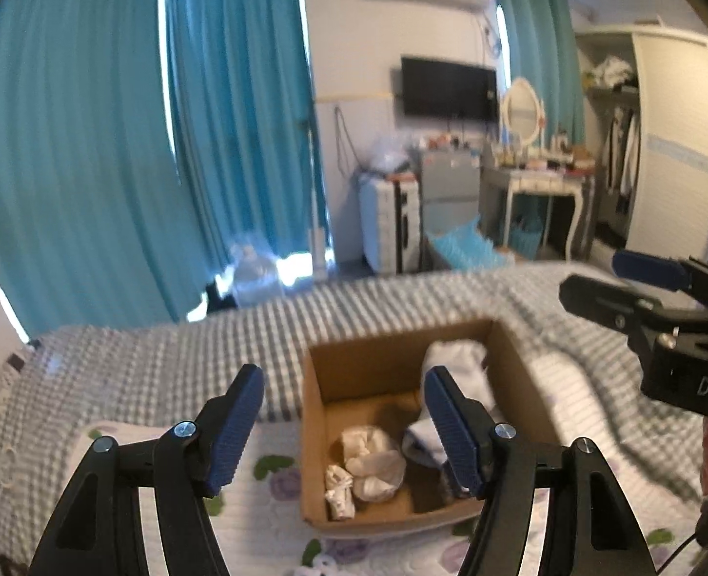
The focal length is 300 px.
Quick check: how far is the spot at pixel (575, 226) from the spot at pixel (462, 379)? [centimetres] about 227.9 centimetres
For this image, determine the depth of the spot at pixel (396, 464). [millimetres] about 253 millimetres
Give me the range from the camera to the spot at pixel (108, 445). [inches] about 2.2 inches
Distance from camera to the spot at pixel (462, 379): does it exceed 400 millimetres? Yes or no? no
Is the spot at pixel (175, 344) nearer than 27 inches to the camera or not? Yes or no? yes
